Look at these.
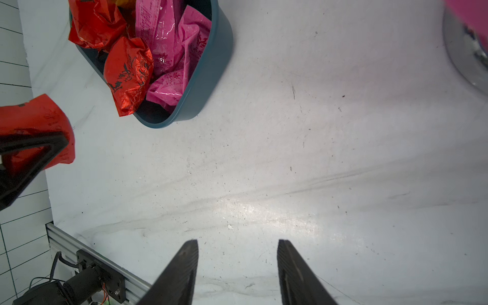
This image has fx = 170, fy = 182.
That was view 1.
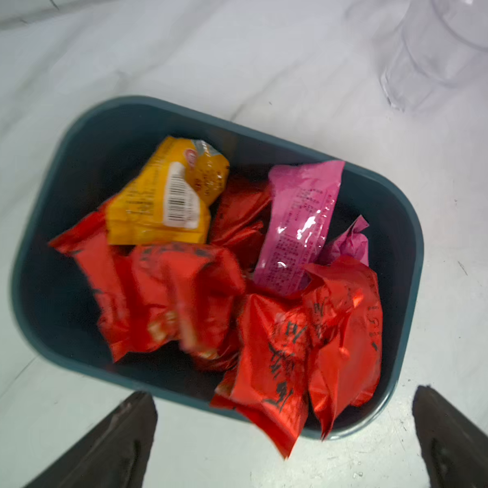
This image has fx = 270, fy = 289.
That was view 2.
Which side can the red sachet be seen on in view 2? Right.
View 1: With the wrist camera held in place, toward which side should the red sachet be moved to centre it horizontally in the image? Right.
